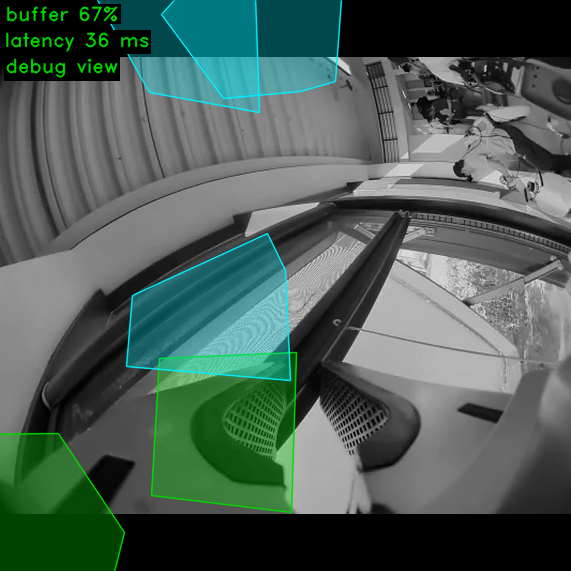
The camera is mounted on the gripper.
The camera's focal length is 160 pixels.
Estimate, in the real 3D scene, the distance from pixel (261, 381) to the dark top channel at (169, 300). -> 237 mm
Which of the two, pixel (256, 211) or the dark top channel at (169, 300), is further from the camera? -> Pixel (256, 211)
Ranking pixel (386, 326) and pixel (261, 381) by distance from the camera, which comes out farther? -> Pixel (386, 326)
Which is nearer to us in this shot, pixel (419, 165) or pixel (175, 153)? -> Pixel (175, 153)
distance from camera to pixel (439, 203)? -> 280 mm
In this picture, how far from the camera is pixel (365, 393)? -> 63 mm
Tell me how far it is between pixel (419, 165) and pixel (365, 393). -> 3126 mm
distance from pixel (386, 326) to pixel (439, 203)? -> 350 mm
